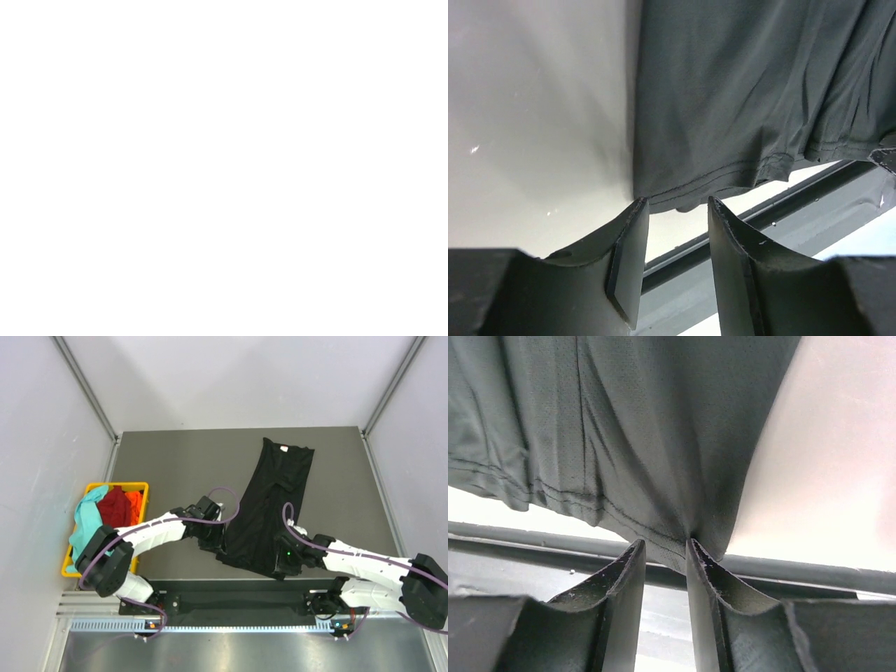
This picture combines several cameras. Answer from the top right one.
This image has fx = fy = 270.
I'm trying to figure out if the point at (553, 214) or the point at (515, 131) is closer to the camera. Which?
a. the point at (553, 214) b. the point at (515, 131)
b. the point at (515, 131)
Along the viewing direction, how far away is the shirt near (728, 105)?
a. 494 mm b. 154 mm c. 276 mm
b. 154 mm
What is the distance between the camera and the point at (552, 122)?
a. 76 mm b. 46 mm c. 124 mm
c. 124 mm
Is the point at (672, 135) nearer the camera than the point at (667, 198), or is it the reverse?
a. the point at (672, 135) b. the point at (667, 198)
a. the point at (672, 135)
